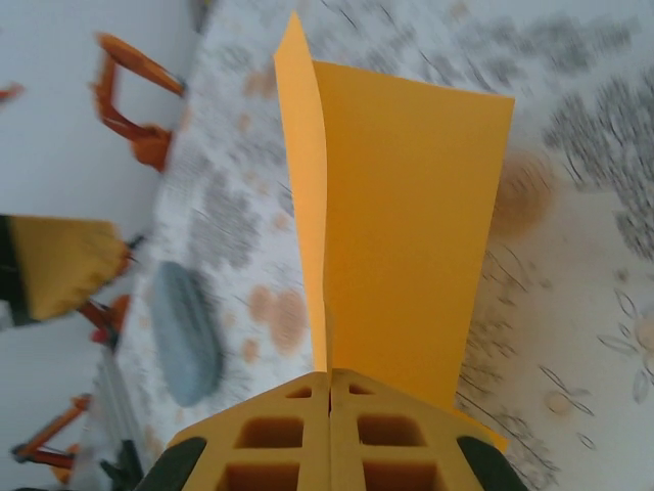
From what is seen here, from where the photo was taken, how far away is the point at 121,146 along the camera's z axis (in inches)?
22.89

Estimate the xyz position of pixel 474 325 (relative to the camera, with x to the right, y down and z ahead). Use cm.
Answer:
(6.7, 3.7, 18.2)

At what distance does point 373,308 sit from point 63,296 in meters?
0.172

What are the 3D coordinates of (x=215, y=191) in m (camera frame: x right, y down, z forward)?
(-0.118, -0.055, 0.423)

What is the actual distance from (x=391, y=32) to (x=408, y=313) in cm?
20.4

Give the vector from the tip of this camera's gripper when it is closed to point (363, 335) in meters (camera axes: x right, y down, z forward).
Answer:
(0.010, -0.007, 0.027)

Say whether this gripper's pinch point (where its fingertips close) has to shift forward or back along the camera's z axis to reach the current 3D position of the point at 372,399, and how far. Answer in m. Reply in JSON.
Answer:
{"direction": "back", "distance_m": 0.017}

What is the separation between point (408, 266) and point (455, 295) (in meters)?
0.020

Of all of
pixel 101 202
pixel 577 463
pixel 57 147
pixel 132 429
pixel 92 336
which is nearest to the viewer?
pixel 577 463

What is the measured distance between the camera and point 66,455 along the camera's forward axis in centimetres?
68.8

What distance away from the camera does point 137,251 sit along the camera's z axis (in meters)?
0.643

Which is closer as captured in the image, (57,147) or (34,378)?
(57,147)

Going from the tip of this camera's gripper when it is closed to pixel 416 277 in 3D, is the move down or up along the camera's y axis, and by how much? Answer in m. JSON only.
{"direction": "up", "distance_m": 0.024}

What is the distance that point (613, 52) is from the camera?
157 mm

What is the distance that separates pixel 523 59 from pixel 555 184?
0.063 meters

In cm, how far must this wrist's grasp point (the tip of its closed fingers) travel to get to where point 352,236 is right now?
4.5

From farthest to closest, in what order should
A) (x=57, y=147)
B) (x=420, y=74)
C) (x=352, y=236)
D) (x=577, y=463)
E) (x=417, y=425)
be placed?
(x=57, y=147) > (x=420, y=74) > (x=577, y=463) > (x=352, y=236) > (x=417, y=425)

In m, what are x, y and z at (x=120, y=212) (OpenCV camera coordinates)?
(-0.316, -0.049, 0.609)

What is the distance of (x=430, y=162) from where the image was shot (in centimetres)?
12.6

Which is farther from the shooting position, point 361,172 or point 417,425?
point 361,172

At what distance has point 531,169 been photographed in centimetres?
17.4

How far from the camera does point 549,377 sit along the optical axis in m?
0.156

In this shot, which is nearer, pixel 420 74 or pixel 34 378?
pixel 420 74

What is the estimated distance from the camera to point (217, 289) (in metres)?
0.382

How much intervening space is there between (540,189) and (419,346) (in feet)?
0.303

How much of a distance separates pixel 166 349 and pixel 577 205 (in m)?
0.338

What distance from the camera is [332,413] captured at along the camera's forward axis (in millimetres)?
71
